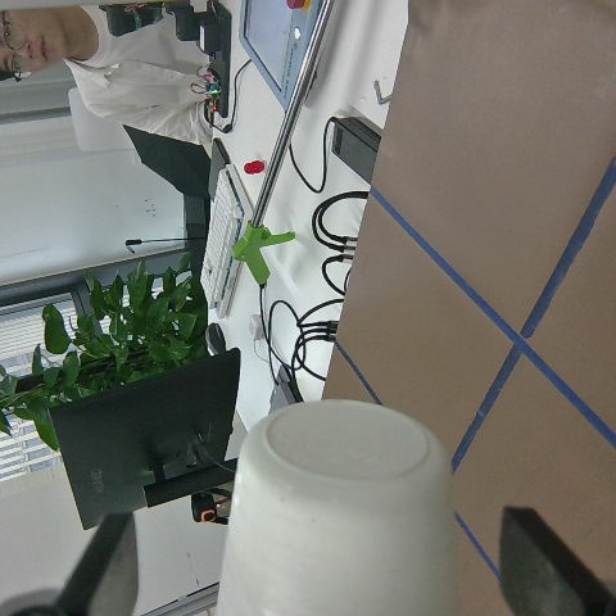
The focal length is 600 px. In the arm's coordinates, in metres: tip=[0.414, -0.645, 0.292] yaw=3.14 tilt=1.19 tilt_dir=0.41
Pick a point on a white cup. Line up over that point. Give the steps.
White cup: pixel (340, 526)
Spot straight below the gripper: (314, 522)
Offset right in the image ~ 0.018 m
Offset up in the image ~ 0.018 m
Image right, in the arm's axes = (cos(yaw), sin(yaw)) = (cos(3.14), sin(3.14)) = (-1.000, 0.002)
Image up, in the arm's axes = (-sin(yaw), cos(yaw)) = (-0.002, -1.000)
Move = offset right * image right + offset up * image up = 0.018 * (-1.000, 0.002) + 0.018 * (-0.002, -1.000) = (-0.018, -0.018) m
Goal = tip + move = (0.414, -0.645) + (-0.018, -0.018) = (0.396, -0.663) m
Length of the move = sqrt((-0.018)**2 + (-0.018)**2) = 0.025 m
Lined up to begin with (within 0.02 m)? 0.025 >= 0.02, so no
